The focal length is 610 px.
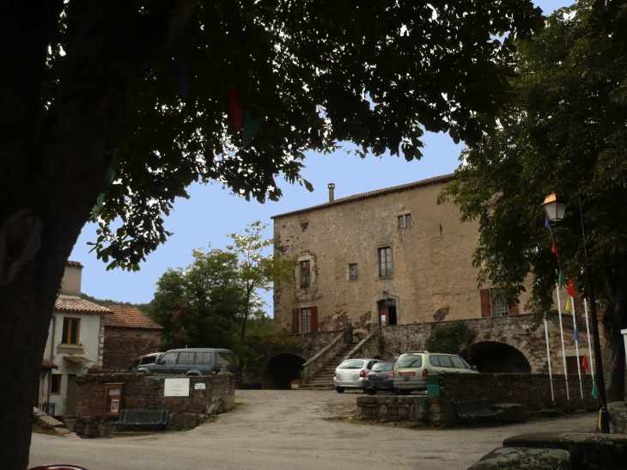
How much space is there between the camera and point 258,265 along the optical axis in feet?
123

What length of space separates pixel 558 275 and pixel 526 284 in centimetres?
1515

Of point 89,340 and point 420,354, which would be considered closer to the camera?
point 420,354

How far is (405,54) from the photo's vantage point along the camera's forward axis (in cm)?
669

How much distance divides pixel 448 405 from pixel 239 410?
6.54 meters

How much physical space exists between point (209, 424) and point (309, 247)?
23.2 metres

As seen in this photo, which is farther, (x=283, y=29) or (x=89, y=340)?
(x=89, y=340)

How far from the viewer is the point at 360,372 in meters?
22.0

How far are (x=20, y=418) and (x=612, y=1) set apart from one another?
5651 millimetres

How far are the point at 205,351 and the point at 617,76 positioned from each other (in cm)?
1498

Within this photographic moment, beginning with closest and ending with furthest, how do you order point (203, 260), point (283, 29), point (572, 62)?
point (283, 29) < point (572, 62) < point (203, 260)

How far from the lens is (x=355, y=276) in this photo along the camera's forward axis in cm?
3609

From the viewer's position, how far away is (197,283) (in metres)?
34.8

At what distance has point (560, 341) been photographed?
24391mm

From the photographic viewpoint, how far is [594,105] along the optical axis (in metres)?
13.0

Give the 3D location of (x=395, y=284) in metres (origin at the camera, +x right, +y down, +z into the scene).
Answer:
(4.66, 2.83, 34.41)

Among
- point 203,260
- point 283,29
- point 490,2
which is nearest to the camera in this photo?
point 490,2

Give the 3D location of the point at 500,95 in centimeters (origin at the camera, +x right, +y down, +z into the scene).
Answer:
(194, -145, 629)

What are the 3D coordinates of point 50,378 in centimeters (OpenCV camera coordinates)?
(-1228, 669, 2822)

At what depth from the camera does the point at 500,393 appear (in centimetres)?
1580

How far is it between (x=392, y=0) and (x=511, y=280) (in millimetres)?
10047

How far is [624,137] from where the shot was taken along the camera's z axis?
39.9ft

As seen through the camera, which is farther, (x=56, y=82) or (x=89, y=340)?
(x=89, y=340)
